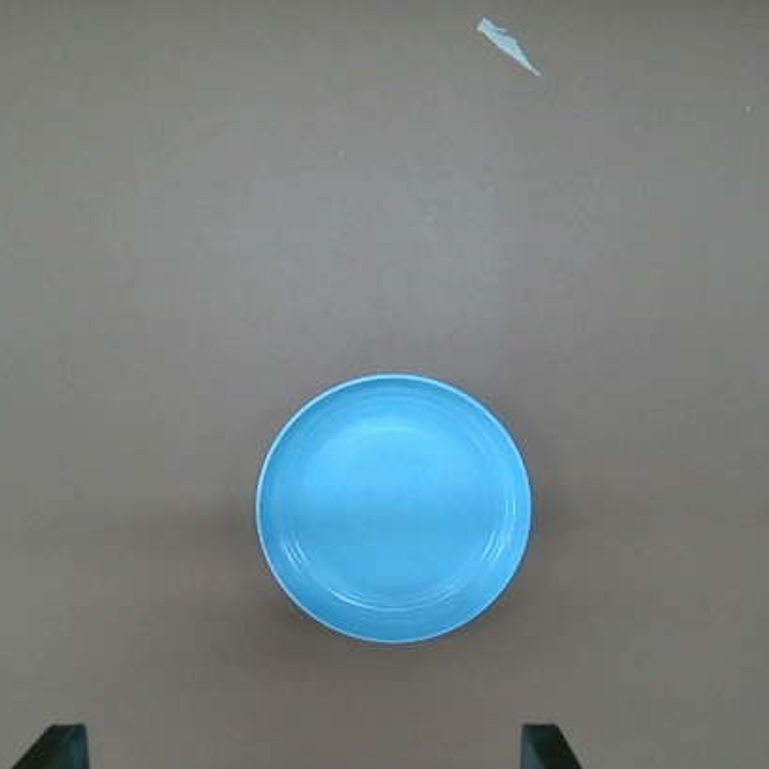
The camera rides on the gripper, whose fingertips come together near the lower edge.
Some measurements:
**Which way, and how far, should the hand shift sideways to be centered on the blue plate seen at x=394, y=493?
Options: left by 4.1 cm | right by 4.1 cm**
right by 4.1 cm

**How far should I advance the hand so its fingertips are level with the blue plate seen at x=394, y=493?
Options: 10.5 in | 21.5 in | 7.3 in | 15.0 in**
15.0 in

